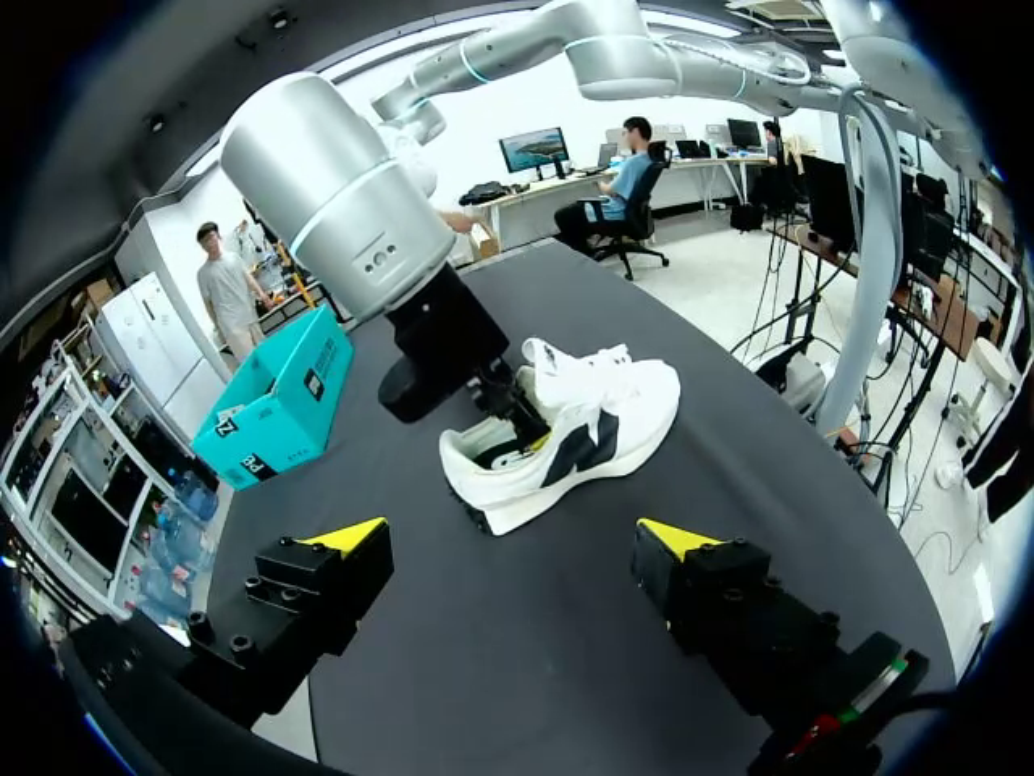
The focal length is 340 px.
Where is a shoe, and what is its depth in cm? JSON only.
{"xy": [608, 404], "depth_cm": 34.1}
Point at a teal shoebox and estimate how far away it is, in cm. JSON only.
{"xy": [270, 419], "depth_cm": 47.6}
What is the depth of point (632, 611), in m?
0.246
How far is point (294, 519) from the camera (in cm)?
44.4
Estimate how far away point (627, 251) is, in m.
2.474
